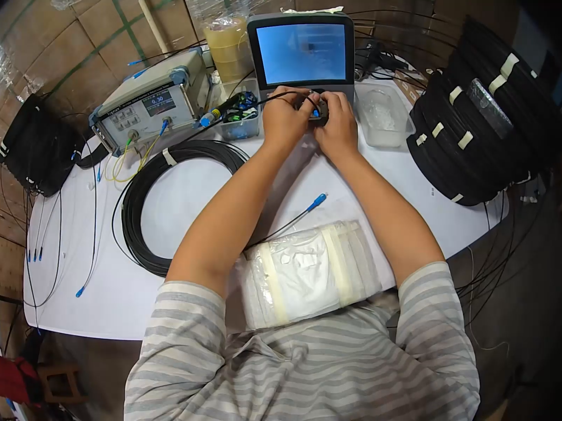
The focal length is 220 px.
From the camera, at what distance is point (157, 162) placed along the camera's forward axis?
0.439 meters

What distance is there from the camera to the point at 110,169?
0.496m

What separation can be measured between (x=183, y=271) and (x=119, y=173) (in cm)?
45.6

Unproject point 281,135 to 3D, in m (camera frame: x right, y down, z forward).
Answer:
(0.003, -0.123, 0.338)

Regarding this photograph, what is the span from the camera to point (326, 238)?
345 mm

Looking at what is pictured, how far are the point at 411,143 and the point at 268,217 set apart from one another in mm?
371

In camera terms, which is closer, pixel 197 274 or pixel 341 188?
pixel 197 274

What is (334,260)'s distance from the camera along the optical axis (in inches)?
12.99

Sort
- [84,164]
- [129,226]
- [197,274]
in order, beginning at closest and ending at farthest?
1. [197,274]
2. [129,226]
3. [84,164]

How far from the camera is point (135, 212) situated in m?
0.405

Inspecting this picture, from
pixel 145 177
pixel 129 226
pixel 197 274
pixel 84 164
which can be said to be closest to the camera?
pixel 197 274

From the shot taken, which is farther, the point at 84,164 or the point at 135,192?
the point at 84,164

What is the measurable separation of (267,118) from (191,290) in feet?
0.978

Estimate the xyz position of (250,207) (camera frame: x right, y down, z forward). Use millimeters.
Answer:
(-44, -5, 311)

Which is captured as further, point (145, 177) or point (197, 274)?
point (145, 177)

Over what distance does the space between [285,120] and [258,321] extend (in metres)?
0.330

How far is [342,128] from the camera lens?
35.9 centimetres

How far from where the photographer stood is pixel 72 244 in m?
0.417

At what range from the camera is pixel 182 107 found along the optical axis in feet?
1.355

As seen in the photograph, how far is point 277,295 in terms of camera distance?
0.315 metres

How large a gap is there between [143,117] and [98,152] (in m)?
0.280

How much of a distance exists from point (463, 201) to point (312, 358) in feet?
1.464

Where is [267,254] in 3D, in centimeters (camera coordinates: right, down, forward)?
(-2.1, 7.1, 34.4)
